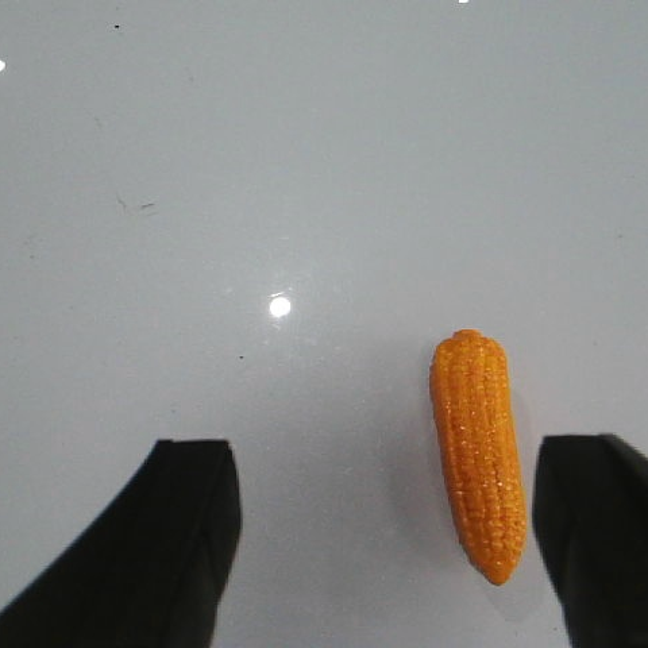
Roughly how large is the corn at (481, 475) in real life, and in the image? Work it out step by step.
Real span ≈ 13.7 cm
Edge pixels: (462, 331), (496, 583)
Span in pixels = sqrt((496 - 462)^2 + (583 - 331)^2) = 254 px
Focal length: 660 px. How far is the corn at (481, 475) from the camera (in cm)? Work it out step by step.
Depth = focal length * real span / span in pixels = 660 * 13.7 / 254 = 35.6 cm
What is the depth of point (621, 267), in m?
0.447
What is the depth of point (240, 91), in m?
0.571
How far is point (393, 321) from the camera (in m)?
0.447
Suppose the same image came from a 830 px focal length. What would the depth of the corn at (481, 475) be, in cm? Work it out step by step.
Depth = focal length * real span / span in pixels = 830 * 13.7 / 254 = 44.8 cm
